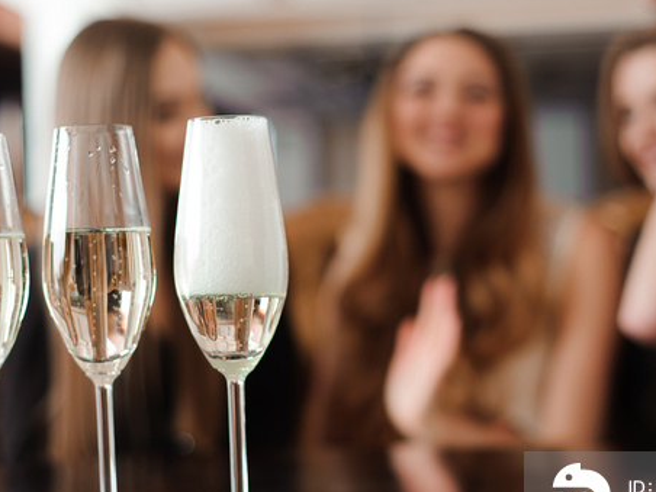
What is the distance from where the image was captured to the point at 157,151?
197 centimetres

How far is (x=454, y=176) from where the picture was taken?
6.96 ft

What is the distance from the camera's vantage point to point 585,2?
334cm

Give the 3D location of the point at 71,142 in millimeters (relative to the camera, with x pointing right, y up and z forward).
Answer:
(-140, 56, 564)

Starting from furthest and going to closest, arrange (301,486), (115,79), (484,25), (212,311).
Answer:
(484,25), (115,79), (301,486), (212,311)

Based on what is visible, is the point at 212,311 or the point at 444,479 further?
the point at 444,479

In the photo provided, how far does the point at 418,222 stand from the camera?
2166 millimetres

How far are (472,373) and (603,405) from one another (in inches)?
10.2

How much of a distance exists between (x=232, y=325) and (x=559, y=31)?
2.93m

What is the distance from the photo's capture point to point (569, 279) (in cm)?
216

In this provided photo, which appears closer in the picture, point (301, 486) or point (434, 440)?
point (301, 486)

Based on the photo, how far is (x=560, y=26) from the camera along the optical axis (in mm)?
3290

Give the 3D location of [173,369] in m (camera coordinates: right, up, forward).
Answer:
(-0.30, -0.24, 1.99)

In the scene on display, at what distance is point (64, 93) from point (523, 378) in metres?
1.06

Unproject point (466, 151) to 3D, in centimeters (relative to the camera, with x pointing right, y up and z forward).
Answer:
(28, 19, 213)

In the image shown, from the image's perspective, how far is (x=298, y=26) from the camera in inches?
147

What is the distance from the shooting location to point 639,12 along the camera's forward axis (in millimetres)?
3043

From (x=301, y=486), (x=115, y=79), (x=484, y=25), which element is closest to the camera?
(x=301, y=486)

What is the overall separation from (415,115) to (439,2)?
1682mm

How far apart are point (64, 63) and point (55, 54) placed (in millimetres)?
2432

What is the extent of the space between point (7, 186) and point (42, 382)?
1.50 meters

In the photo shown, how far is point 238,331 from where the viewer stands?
21.9 inches
